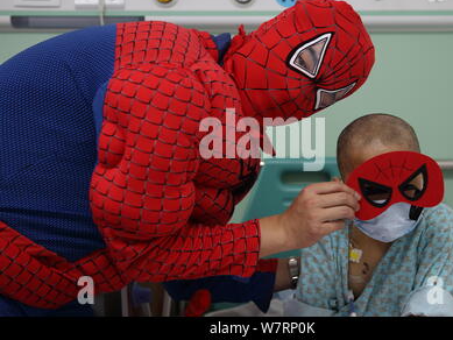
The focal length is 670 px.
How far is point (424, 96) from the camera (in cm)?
142.9
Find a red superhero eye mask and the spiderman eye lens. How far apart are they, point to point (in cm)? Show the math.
Red superhero eye mask: pixel (396, 182), depth ≈ 120.3 cm
Spiderman eye lens: pixel (310, 56), depth ≈ 111.4 cm
Difference in the image plane ≈ 26.9 cm
Depth difference = 120.3 - 111.4 = 8.9 cm
Total distance = √(difference in the image plane² + depth difference²) = √(26.9² + 8.9²) = 28.3 cm
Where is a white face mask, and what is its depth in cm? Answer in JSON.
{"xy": [389, 224], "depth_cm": 134.5}
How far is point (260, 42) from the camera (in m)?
1.14
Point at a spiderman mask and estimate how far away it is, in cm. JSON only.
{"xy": [301, 61], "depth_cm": 111.4}
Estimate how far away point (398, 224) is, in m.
1.34
